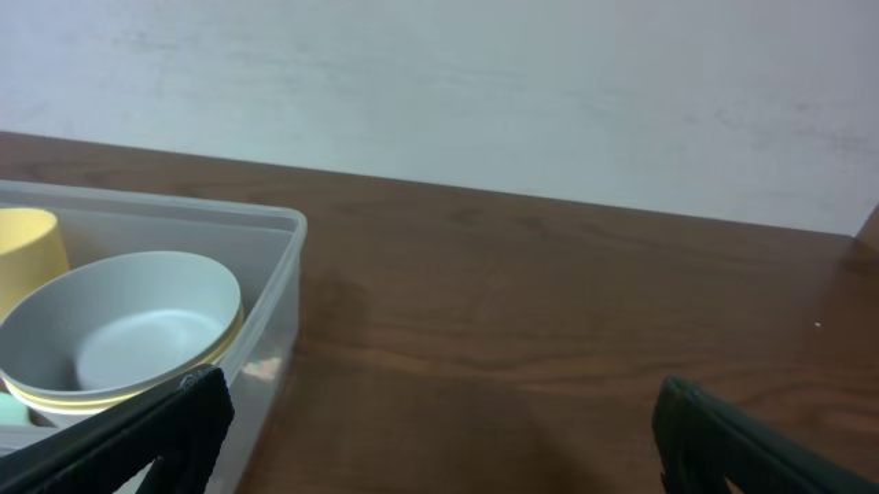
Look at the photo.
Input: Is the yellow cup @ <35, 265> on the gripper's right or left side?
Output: Left, as far as I can tell.
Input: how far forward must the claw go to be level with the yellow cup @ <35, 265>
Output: About 16.0 centimetres.
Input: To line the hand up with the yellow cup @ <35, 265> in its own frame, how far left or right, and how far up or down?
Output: The gripper should go 23.9 centimetres left and 4.9 centimetres down.
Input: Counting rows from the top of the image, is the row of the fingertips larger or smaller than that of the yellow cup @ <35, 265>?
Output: The row number is larger for the fingertips.
